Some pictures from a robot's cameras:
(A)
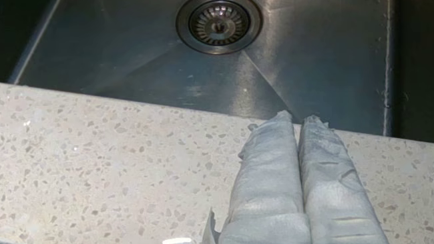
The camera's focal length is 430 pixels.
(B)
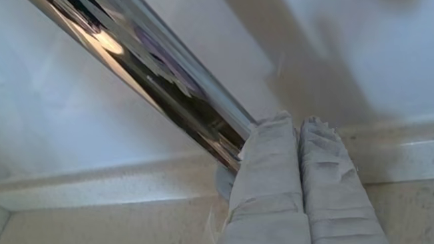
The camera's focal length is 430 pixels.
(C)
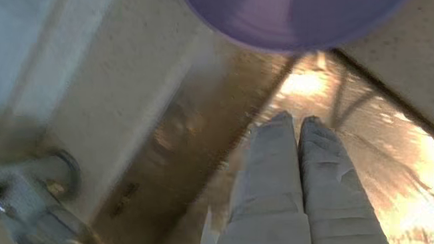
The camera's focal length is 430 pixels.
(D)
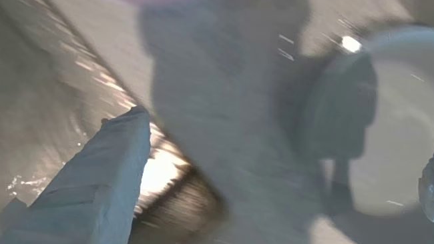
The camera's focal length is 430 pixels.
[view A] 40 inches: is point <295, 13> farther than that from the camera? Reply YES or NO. NO.
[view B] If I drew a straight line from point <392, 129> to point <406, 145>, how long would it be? 0.5 inches.
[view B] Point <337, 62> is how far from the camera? 8.5 inches.
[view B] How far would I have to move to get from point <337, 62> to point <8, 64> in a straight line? 8.2 inches.
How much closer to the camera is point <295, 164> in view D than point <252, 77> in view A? 10.7 inches.
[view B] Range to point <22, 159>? 16.4 inches.
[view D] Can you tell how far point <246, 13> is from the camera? 10.2 inches.
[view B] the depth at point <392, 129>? 9.4 inches.
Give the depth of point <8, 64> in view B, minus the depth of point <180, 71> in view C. -3.2 inches.
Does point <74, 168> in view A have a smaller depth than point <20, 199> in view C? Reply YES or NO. YES.
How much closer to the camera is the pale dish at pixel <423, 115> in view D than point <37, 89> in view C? 5.6 inches.
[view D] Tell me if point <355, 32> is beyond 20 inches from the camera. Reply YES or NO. NO.
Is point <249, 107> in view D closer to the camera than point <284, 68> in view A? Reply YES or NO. YES.
